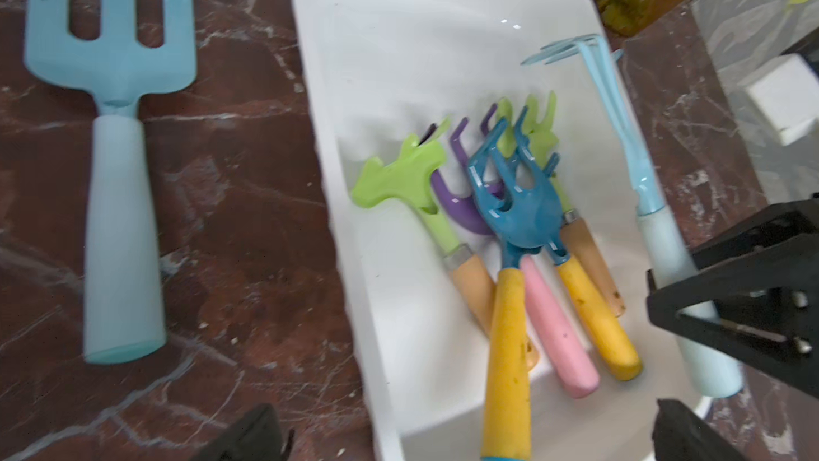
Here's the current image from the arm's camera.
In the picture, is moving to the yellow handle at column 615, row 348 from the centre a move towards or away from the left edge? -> Away from
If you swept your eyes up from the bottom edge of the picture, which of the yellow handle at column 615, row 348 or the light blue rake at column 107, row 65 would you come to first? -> The yellow handle
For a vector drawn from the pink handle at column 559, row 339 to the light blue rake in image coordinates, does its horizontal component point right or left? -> Left
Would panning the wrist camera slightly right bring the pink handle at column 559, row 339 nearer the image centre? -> Yes
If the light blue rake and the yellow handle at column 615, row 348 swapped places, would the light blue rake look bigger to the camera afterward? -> No
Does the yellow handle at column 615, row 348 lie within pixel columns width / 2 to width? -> Yes
